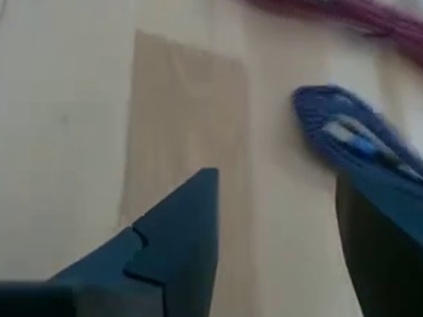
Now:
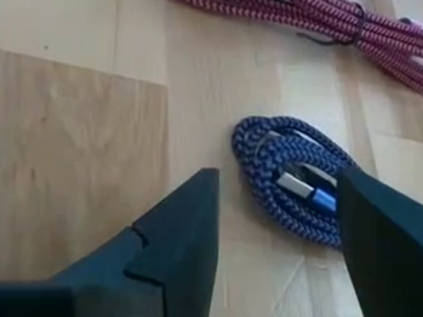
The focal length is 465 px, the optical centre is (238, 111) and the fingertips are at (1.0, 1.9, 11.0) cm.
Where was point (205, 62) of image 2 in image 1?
[272, 45]
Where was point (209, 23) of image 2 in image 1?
[276, 18]
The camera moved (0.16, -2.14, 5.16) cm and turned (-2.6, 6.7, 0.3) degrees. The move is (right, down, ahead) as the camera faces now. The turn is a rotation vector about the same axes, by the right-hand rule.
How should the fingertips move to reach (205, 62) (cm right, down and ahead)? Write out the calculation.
Match in image 1: (272, 45)
Lens distortion: small
Without the rotation = (272, 45) rotated by (2.6, -6.7, -0.3) degrees = (217, 23)
Parallax in y = 23 - 62 = -39 px
Pixels from centre = 23 - 111 = -88 px
Depth = (focal length × move down - pixels from centre × move ahead) / parallax = (465 × (-2.14) - (-88) × 5.16) / (-39) = (-995.1 - (-454.08)) / (-39) = -541.02 / (-39) = 13.9 cm
Right of the camera = (x - centre x) × depth / focal length = (205 - 238) × 13.9 / 465 = -1.0 cm
Down from the camera = (y - centre y) × depth / focal length = (62 - 111) × 13.9 / 465 = -1.5 cm
Offset = (right, down, depth) - fingertips = (-1.0, -1.5, 13.9) - (1.0, 1.9, 11.0) = (-2.0, -3.4, 2.9) cm
Between the fingers? no
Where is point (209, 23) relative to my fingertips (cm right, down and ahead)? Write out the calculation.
Match in image 1: (276, 18)
Lens distortion: small
Without the rotation = (276, 18) rotated by (2.6, -6.7, -0.3) degrees = (221, -4)
Parallax in y = -4 - 23 = -27 px
Pixels from centre = -4 - 111 = -115 px
Depth = (focal length × move down - pixels from centre × move ahead) / parallax = (465 × (-2.14) - (-115) × 5.16) / (-27) = (-995.1 - (-593.4)) / (-27) = -401.7 / (-27) = 14.9 cm
Right of the camera = (x - centre x) × depth / focal length = (209 - 238) × 14.9 / 465 = -0.9 cm
Down from the camera = (y - centre y) × depth / focal length = (23 - 111) × 14.9 / 465 = -2.8 cm
Offset = (right, down, depth) - fingertips = (-0.9, -2.8, 14.9) - (1.0, 1.9, 11.0) = (-1.9, -4.7, 3.9) cm
Between the fingers? no
